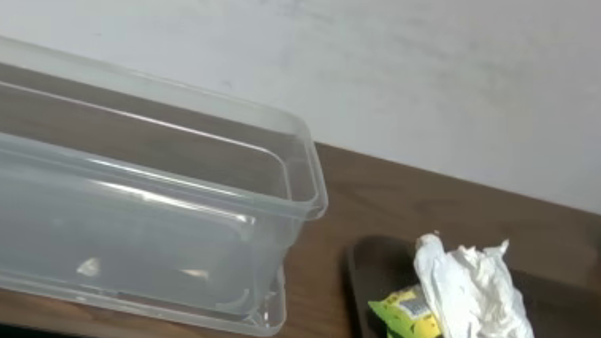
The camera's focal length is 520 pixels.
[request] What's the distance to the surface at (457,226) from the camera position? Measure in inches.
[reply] 22.4 inches
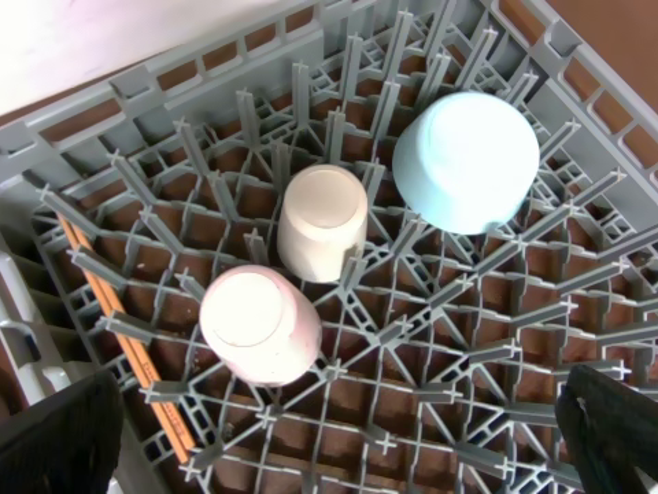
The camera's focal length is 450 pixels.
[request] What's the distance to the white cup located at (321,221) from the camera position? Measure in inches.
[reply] 11.7 inches
